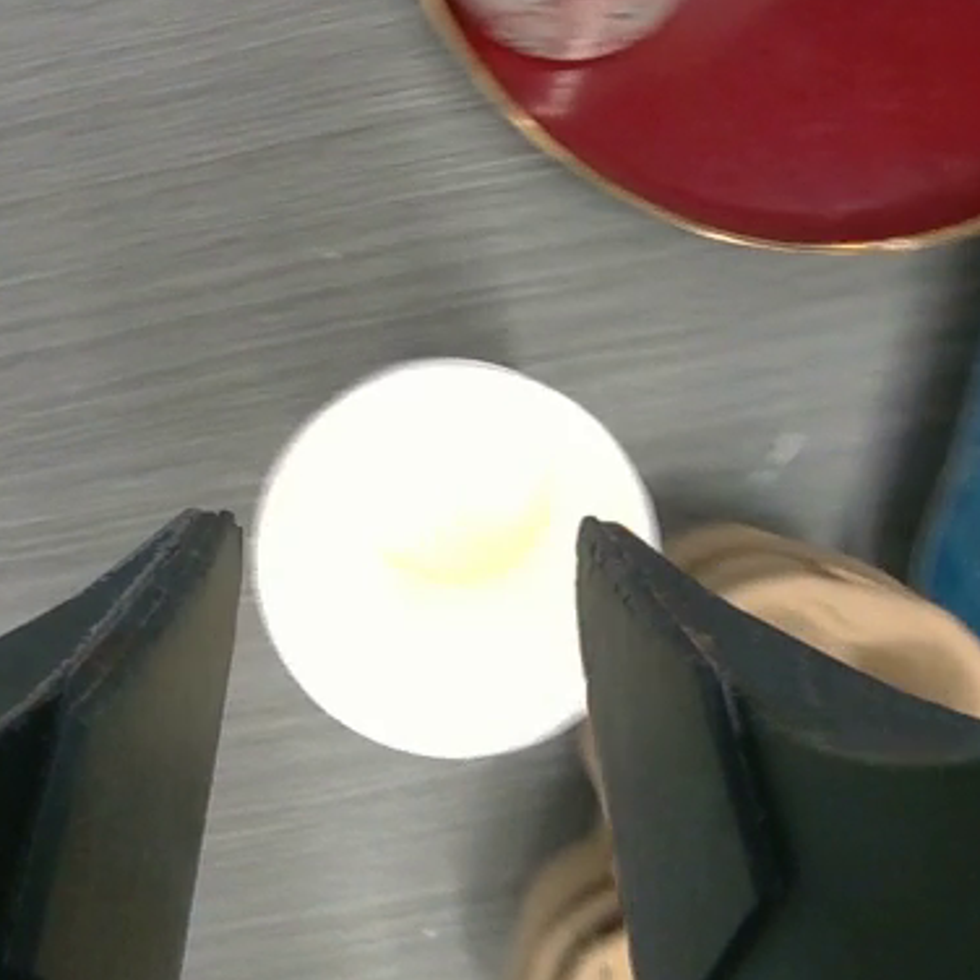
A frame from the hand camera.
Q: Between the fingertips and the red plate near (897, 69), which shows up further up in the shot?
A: the red plate near (897, 69)
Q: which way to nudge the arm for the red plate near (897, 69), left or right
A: right
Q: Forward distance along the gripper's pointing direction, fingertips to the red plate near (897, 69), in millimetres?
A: 232 millimetres
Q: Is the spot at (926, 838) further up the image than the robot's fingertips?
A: no
